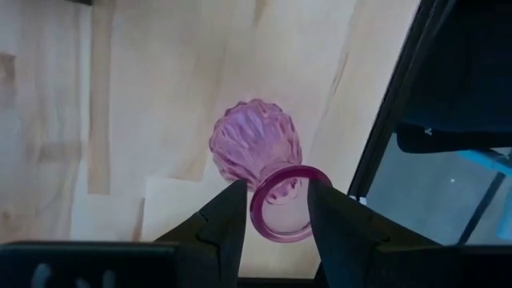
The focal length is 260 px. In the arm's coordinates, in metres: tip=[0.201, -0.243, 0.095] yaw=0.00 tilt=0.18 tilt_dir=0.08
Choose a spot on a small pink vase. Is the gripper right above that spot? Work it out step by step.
Small pink vase: pixel (258, 148)
Where the gripper would land: (279, 188)
Gap right in the image ≈ -0.003 m
Gap up in the image ≈ 0.005 m
Image right, in the arm's axes = (cos(yaw), sin(yaw)) = (cos(0.00), sin(0.00)) = (1.000, 0.000)
Image up, in the arm's axes = (-sin(yaw), cos(yaw)) = (0.000, 1.000)
Move = gap right · image right + gap up · image up = -0.003 · (1.000, 0.000) + 0.005 · (0.000, 1.000) = (-0.003, 0.005) m
Target = tip + move = (0.201, -0.243) + (-0.003, 0.005) = (0.198, -0.238) m
Length of the move = √((-0.003)² + 0.005²) = 0.006 m
Lined up (within 0.02 m)? 0.006 < 0.02, so yes
